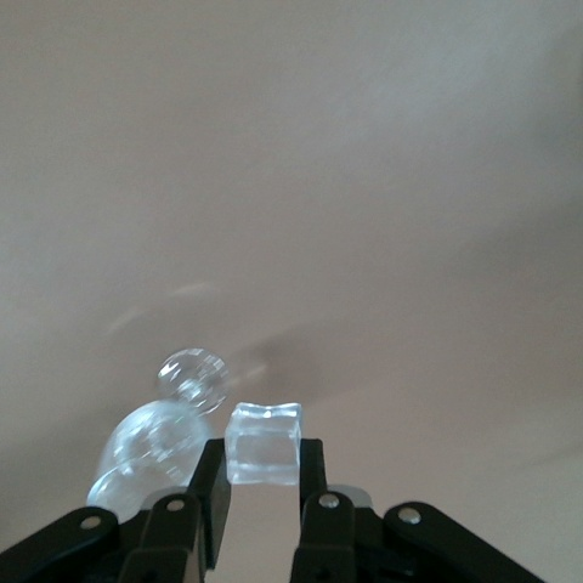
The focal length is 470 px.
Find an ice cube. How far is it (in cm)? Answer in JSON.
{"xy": [264, 442], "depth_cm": 15.1}
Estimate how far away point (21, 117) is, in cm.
42.1
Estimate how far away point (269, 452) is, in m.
0.150
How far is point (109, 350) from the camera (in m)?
0.466
